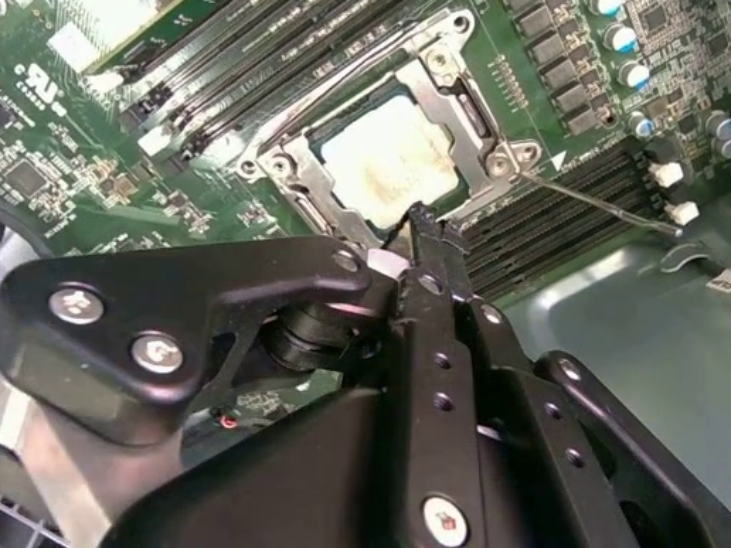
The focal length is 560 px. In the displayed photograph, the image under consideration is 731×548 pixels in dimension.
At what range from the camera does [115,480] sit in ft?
0.210

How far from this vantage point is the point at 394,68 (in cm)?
19.5

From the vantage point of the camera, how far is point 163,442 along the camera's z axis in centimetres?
7.1

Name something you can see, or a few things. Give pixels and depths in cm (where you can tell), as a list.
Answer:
- thin wire locking lever (601, 204)
- cpu cover (480, 109): 20.7 cm

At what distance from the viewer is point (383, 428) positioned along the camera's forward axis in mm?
78

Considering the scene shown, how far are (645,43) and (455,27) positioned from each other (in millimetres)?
69

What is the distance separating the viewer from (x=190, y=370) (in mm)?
70

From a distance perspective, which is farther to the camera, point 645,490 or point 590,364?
point 590,364

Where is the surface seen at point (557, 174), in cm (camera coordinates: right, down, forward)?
(7.7, -4.0, 22.3)

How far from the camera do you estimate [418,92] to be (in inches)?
7.74

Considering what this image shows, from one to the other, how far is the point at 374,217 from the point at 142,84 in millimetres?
96

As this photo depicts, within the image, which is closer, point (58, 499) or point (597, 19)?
point (58, 499)

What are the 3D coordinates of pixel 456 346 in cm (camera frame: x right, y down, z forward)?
(1.6, 1.3, 9.9)

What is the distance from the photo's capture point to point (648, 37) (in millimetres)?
195

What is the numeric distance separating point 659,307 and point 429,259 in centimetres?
12.6

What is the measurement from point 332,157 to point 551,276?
4.42 inches

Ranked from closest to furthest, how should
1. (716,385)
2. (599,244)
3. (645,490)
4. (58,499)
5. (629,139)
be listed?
(58,499), (645,490), (716,385), (629,139), (599,244)

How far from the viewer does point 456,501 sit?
0.065m
